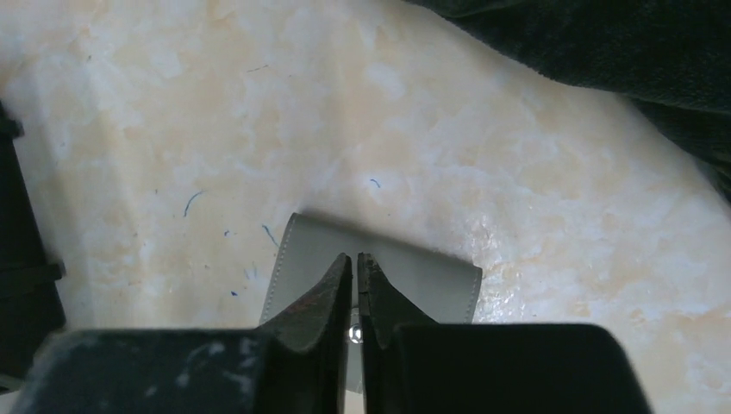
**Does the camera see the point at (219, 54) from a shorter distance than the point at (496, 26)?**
nope

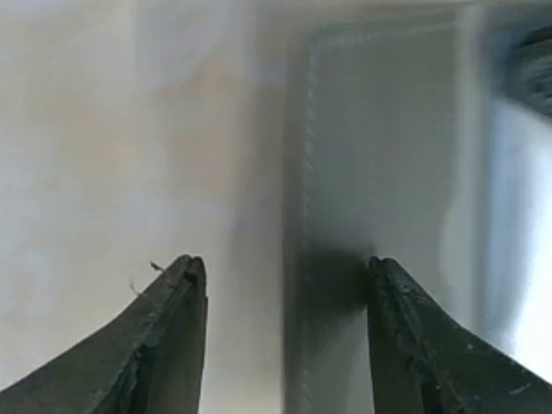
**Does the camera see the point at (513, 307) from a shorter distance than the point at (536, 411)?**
nope

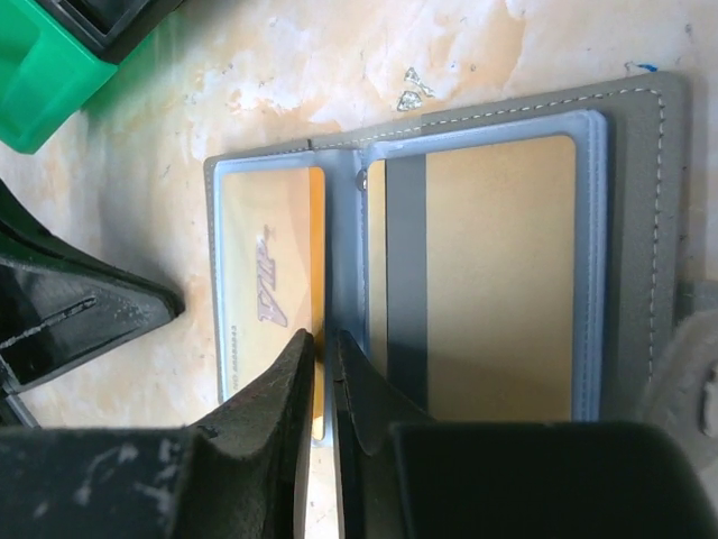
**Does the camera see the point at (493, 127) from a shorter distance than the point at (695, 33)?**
nope

